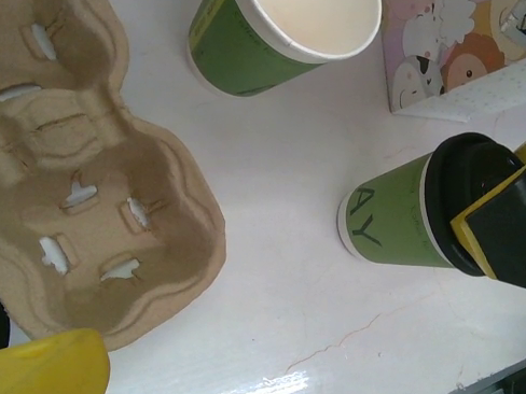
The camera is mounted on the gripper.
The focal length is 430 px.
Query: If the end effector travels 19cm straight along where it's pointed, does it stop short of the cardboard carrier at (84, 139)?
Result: no
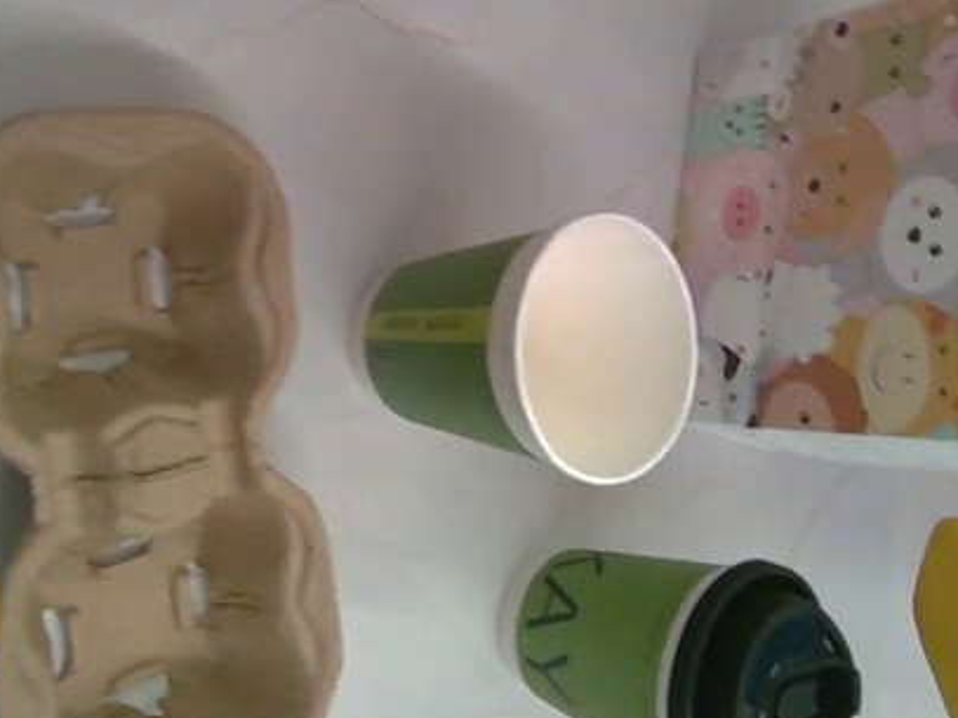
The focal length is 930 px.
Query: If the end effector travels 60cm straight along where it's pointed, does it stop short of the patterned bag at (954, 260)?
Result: no
